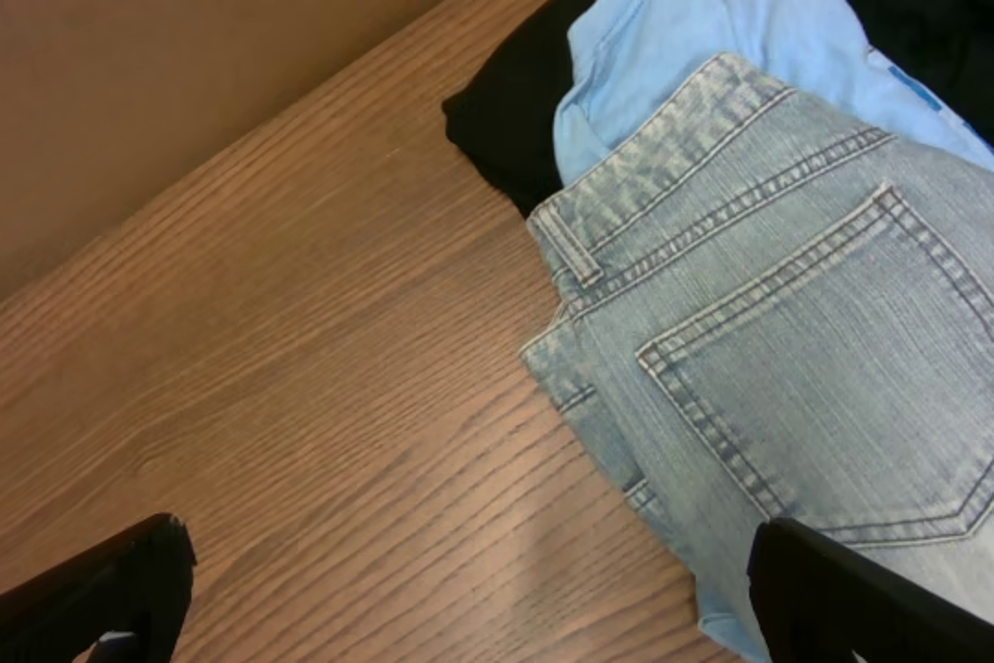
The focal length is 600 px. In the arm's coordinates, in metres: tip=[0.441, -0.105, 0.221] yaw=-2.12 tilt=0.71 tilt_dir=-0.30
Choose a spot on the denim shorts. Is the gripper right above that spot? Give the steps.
Denim shorts: pixel (796, 358)
Spot straight below the gripper: (559, 506)
Error right in the image ≈ 0.106 m
Error up in the image ≈ 0.064 m
Image right, in the arm's axes = (cos(yaw), sin(yaw)) = (cos(-2.12), sin(-2.12)) = (-0.522, -0.853)
Image up, in the arm's axes = (-sin(yaw), cos(yaw)) = (0.853, -0.522)
Move = error right · image right + error up · image up = 0.106 · (-0.522, -0.853) + 0.064 · (0.853, -0.522) = (-0.001, -0.124) m
Target = tip + move = (0.441, -0.105) + (-0.001, -0.124) = (0.440, -0.229) m
Length of the move = √((-0.001)² + (-0.124)²) = 0.124 m
Lined up (within 0.02 m)? 0.124 ≥ 0.02, so no
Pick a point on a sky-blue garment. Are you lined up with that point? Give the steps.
Sky-blue garment: pixel (645, 43)
Spot straight below the gripper: (559, 506)
Error right in the image ≈ 0.054 m
Error up in the image ≈ 0.237 m
Image right, in the arm's axes = (cos(yaw), sin(yaw)) = (cos(-2.12), sin(-2.12)) = (-0.522, -0.853)
Image up, in the arm's axes = (-sin(yaw), cos(yaw)) = (0.853, -0.522)
Move = error right · image right + error up · image up = 0.054 · (-0.522, -0.853) + 0.237 · (0.853, -0.522) = (0.174, -0.170) m
Target = tip + move = (0.441, -0.105) + (0.174, -0.170) = (0.615, -0.275) m
Length of the move = √(0.174² + (-0.170)²) = 0.243 m
Lined up (within 0.02 m)? 0.243 ≥ 0.02, so no
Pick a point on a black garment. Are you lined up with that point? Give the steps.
Black garment: pixel (501, 111)
Spot straight below the gripper: (559, 506)
Error right in the image ≈ -0.025 m
Error up in the image ≈ 0.217 m
Image right, in the arm's axes = (cos(yaw), sin(yaw)) = (cos(-2.12), sin(-2.12)) = (-0.522, -0.853)
Image up, in the arm's axes = (-sin(yaw), cos(yaw)) = (0.853, -0.522)
Move = error right · image right + error up · image up = -0.025 · (-0.522, -0.853) + 0.217 · (0.853, -0.522) = (0.198, -0.092) m
Target = tip + move = (0.441, -0.105) + (0.198, -0.092) = (0.639, -0.197) m
Length of the move = √(0.198² + (-0.092)²) = 0.218 m
Lined up (within 0.02 m)? 0.218 ≥ 0.02, so no
